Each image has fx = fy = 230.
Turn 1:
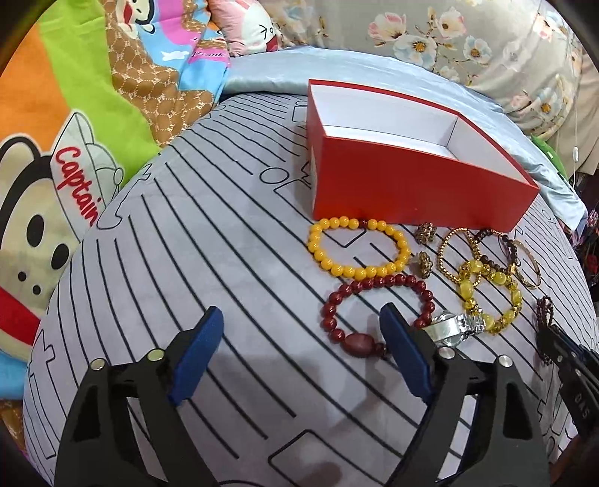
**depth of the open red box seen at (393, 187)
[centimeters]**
14.1 cm.

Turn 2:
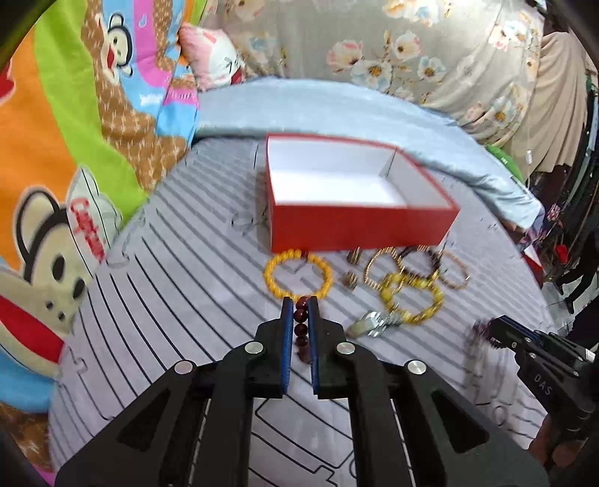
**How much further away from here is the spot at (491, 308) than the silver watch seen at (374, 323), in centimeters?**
3.3 cm.

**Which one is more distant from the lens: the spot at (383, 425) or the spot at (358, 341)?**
The spot at (358, 341).

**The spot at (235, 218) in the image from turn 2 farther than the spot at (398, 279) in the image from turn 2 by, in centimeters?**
3.9 cm.

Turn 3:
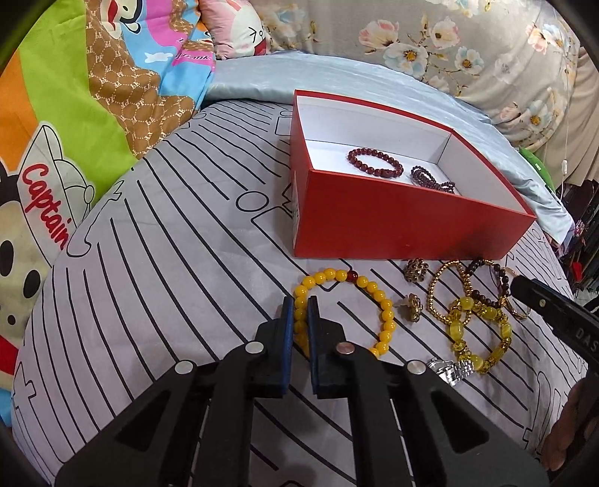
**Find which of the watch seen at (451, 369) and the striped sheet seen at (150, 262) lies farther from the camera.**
The striped sheet.

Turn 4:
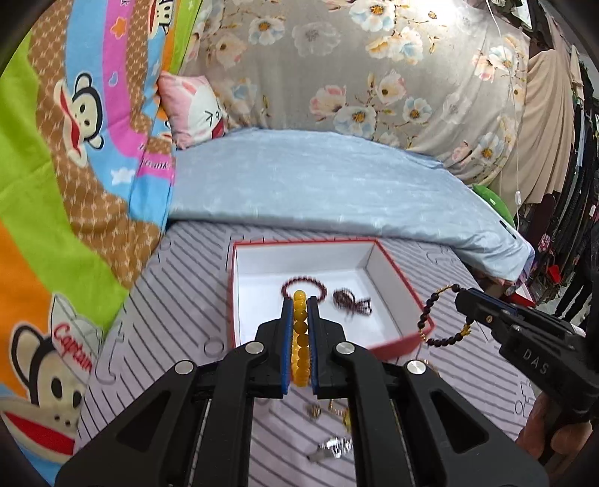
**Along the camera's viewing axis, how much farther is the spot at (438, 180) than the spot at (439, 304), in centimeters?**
57.6 cm.

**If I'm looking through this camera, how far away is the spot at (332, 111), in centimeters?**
101.9 cm.

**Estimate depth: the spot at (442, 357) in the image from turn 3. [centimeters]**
11.6 cm.

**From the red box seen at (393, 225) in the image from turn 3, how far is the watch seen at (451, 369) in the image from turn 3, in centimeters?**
10.2 cm.

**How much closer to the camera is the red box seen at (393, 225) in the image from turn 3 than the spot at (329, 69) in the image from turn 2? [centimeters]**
80.5 cm.

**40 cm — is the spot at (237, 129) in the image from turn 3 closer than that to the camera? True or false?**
True.

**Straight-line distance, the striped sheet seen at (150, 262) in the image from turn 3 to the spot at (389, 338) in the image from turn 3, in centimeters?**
15.9 cm.

